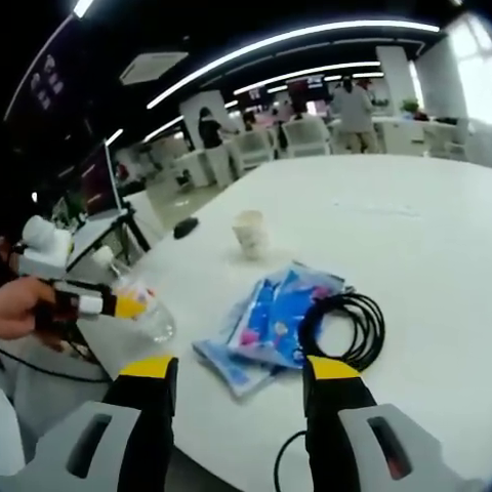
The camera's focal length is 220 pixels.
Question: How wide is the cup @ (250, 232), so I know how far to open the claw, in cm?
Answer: 5.4

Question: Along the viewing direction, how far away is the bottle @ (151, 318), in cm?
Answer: 29.3

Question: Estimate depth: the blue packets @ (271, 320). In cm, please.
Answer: 25.9

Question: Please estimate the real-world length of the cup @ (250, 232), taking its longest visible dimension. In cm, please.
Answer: 10.2

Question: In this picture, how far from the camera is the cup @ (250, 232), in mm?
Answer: 396

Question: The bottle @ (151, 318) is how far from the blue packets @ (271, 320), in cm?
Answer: 17.2

